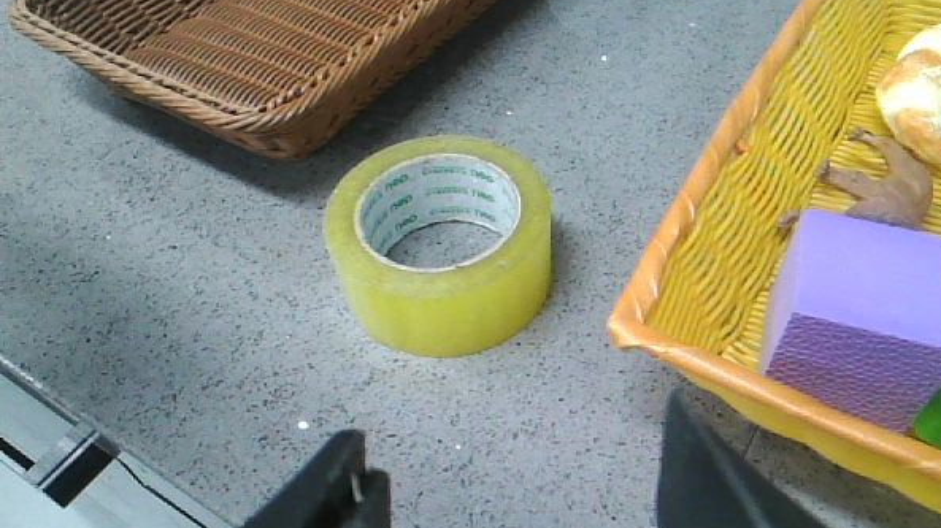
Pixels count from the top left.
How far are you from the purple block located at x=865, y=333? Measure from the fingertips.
Measured at the fingertips, my distance to the purple block located at x=865, y=333 is 8.4 in.
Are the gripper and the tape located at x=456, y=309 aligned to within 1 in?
no
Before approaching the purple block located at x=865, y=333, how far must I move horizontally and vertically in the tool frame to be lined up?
The sideways and vertical offset from the gripper's axis to the purple block located at x=865, y=333 is 5.0 in to the right and 2.1 in down.
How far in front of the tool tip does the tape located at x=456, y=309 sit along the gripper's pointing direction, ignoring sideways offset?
Projected onto the approach axis, the distance from the fingertips to the tape located at x=456, y=309 comes to 9.0 in.
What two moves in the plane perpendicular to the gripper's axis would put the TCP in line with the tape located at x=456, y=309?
The sideways and vertical offset from the gripper's axis to the tape located at x=456, y=309 is 1.0 in to the left and 2.8 in down.
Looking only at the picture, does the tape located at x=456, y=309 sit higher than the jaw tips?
Yes.
